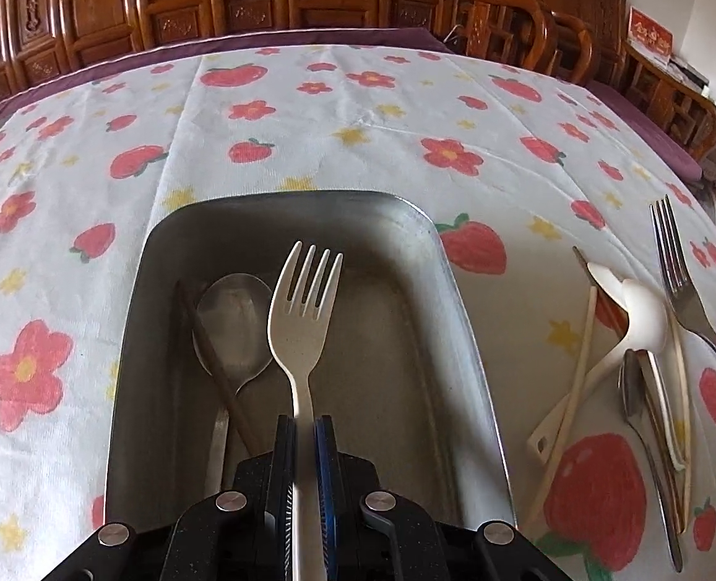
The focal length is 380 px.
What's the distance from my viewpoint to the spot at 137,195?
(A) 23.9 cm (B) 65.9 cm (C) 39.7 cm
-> A
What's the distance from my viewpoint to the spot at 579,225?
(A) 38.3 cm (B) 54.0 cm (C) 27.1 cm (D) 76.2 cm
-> C
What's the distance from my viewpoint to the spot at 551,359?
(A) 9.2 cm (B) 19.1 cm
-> B
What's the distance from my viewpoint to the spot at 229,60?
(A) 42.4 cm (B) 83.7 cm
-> A
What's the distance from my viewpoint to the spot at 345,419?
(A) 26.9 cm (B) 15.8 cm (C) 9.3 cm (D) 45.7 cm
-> B
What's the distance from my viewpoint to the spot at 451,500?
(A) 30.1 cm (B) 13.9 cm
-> B
